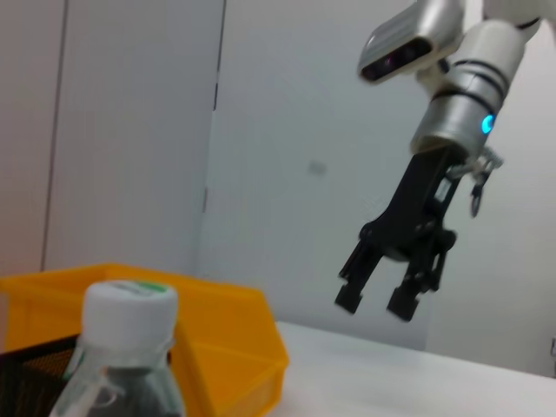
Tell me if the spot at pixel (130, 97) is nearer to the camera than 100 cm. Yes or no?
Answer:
yes
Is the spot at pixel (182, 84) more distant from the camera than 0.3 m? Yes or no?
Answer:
yes
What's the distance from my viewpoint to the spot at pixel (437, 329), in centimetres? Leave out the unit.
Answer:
252.2
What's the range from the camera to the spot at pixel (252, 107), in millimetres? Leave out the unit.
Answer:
903
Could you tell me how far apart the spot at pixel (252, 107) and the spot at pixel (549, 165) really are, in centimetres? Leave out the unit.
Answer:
195.5
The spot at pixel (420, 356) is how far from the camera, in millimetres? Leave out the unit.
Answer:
746
